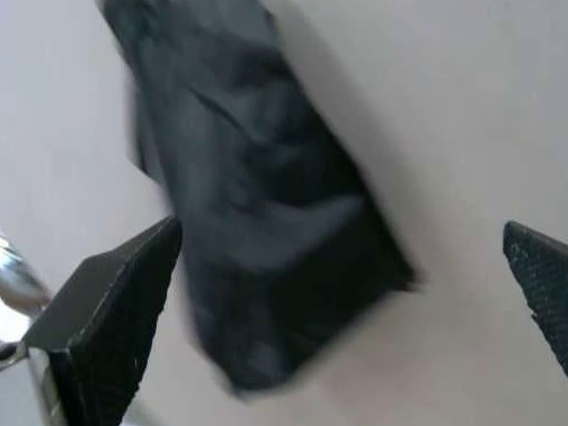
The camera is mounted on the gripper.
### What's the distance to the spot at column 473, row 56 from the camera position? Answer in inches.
The depth is 14 inches.

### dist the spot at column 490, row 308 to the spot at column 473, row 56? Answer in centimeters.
24 centimeters

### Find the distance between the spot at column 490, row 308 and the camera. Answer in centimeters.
Estimated at 45 centimeters.

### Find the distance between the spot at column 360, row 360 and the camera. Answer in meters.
0.56 meters from the camera.

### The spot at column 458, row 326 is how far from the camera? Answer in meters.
Looks like 0.48 meters.

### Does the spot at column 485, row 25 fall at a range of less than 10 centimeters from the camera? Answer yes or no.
No

